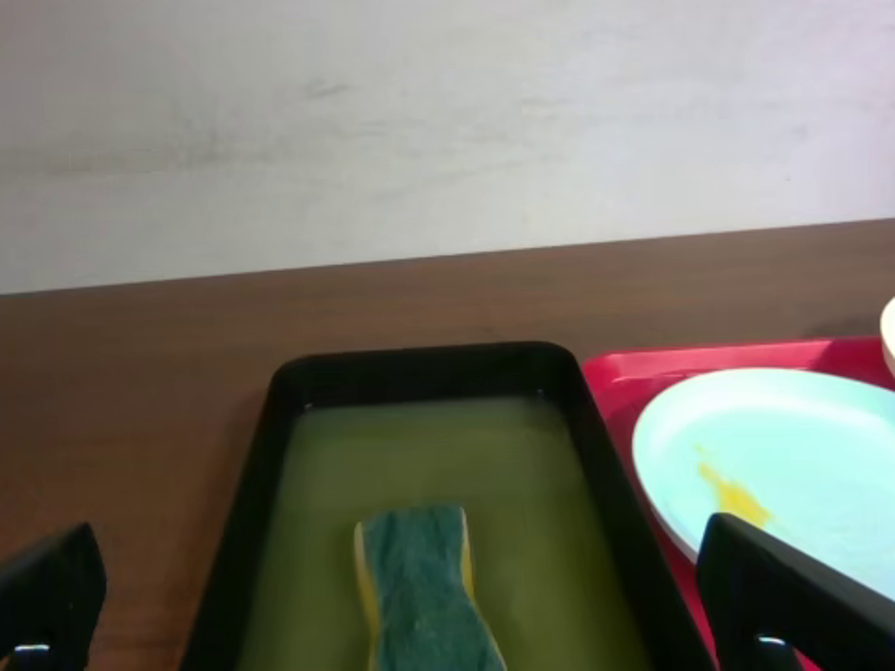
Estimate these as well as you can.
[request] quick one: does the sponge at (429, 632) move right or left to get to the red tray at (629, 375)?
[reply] right
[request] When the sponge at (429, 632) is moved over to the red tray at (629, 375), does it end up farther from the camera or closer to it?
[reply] farther
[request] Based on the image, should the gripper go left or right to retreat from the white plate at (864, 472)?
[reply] left
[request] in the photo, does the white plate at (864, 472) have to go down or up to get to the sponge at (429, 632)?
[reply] down
